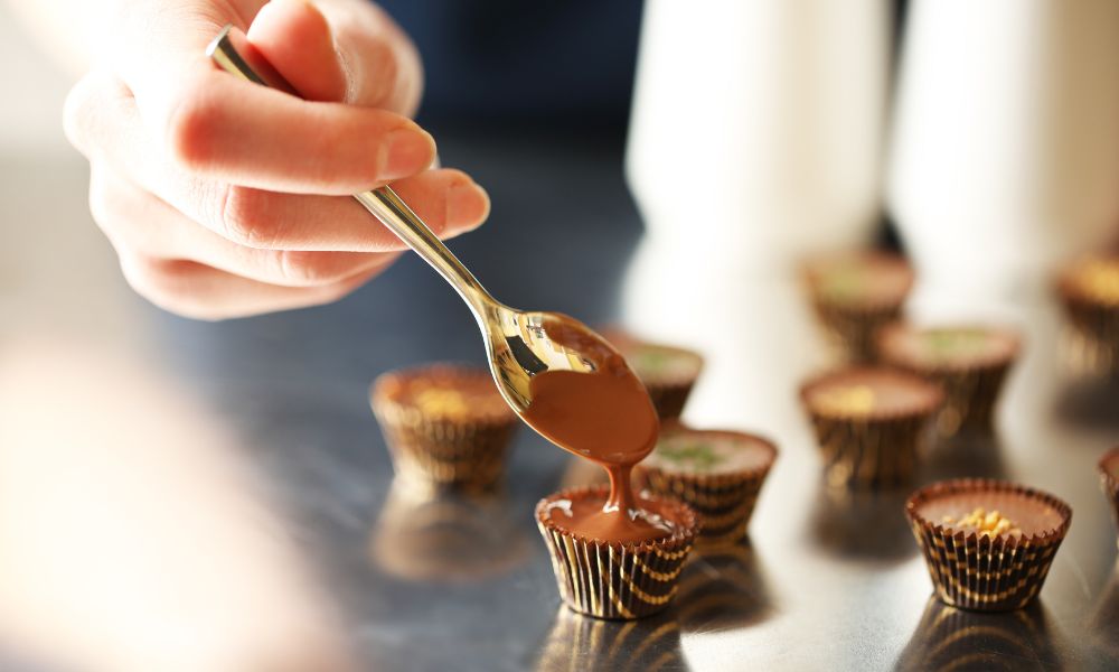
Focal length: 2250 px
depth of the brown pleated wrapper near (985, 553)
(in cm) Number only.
44.9
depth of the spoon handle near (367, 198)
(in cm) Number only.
42.3
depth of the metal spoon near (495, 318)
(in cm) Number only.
45.0
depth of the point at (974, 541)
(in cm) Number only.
45.1
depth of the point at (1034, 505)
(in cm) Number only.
47.7
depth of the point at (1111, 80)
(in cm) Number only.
64.3
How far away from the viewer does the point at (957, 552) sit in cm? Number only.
45.4
